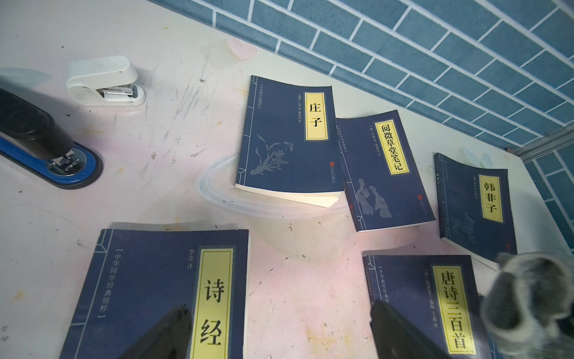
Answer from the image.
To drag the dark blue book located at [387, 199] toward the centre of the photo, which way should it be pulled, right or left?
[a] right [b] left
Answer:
[b]
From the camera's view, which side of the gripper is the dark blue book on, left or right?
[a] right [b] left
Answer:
[a]
